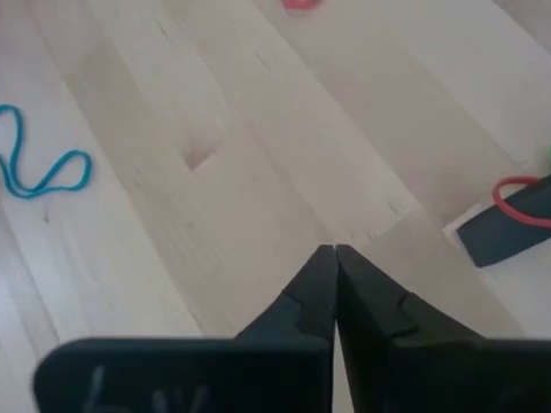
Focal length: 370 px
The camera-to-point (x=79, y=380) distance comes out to 1.4in.
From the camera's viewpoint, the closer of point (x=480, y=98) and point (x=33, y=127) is point (x=480, y=98).
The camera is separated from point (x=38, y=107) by 11.4in.
